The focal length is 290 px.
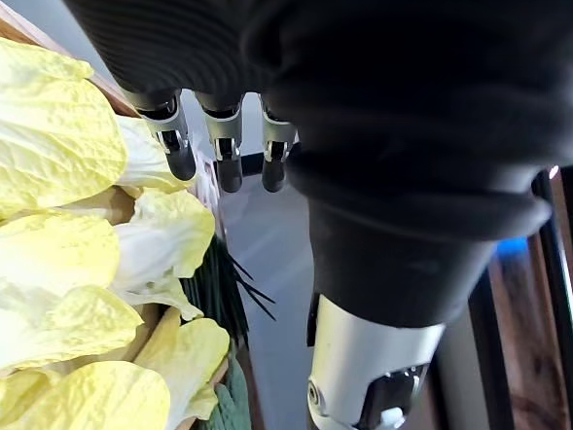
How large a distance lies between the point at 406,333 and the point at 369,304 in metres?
0.012

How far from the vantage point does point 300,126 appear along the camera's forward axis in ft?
0.215

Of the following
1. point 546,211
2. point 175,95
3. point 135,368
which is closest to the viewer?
point 546,211

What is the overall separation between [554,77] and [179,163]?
162 mm

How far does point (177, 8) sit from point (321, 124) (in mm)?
38

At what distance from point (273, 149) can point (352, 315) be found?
0.112 m

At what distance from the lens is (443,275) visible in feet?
0.211

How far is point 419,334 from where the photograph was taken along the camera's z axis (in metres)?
0.072

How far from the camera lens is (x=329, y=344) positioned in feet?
0.282

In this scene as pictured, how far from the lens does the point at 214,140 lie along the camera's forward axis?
169mm

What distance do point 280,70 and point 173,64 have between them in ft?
0.120

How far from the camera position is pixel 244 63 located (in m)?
0.072

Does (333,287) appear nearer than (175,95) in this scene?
Yes

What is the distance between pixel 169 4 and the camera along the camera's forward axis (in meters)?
0.062

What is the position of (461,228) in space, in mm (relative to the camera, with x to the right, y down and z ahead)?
(34, 3, 58)

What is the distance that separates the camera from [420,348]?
0.076m

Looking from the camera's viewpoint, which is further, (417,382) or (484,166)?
(417,382)

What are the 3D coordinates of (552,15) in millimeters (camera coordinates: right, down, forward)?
(35, -26, 39)

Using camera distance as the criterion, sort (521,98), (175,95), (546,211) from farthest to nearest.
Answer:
1. (175,95)
2. (546,211)
3. (521,98)

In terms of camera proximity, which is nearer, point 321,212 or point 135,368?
point 321,212

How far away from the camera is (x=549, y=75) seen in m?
0.045

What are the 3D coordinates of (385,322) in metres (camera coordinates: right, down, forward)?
(0.025, 0.027, 0.072)
